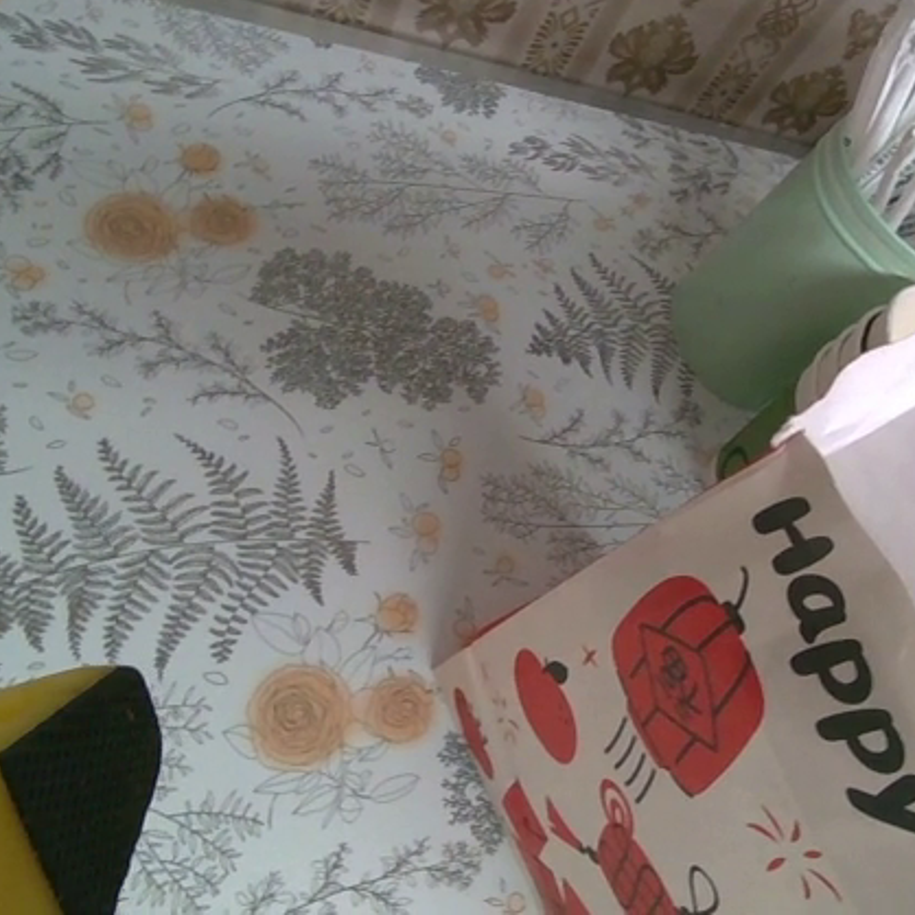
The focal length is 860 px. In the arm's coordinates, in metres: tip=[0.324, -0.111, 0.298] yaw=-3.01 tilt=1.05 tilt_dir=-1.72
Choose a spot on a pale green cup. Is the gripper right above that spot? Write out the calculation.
Pale green cup: at (815, 259)
Spot straight below the gripper: (241, 841)
Error right in the image ≈ 0.216 m
Error up in the image ≈ 0.253 m
Image right, in the arm's axes = (cos(yaw), sin(yaw)) = (cos(-3.01), sin(-3.01)) = (-0.991, -0.131)
Image up, in the arm's axes = (-sin(yaw), cos(yaw)) = (0.131, -0.991)
Move = error right × image right + error up × image up = 0.216 × (-0.991, -0.131) + 0.253 × (0.131, -0.991) = (-0.181, -0.279) m
New position = tip + move = (0.324, -0.111) + (-0.181, -0.279) = (0.143, -0.390) m
Length of the move = √((-0.181)² + (-0.279)²) = 0.333 m
Lined up (within 0.02 m)? 0.333 ≥ 0.02, so no
